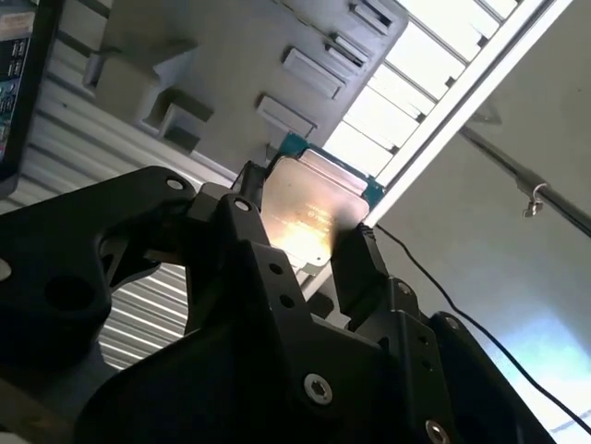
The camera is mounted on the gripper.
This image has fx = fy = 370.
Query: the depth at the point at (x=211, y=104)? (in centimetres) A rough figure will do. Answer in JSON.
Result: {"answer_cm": 34}
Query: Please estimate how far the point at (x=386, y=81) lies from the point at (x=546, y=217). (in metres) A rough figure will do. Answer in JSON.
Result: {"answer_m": 1.38}
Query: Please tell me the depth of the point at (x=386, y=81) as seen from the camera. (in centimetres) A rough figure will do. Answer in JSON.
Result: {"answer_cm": 34}
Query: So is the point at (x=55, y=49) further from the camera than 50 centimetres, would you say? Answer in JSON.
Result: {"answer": false}
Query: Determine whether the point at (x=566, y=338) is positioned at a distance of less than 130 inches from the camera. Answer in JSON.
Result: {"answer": true}
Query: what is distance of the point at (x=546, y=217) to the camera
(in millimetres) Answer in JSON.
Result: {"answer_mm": 1394}
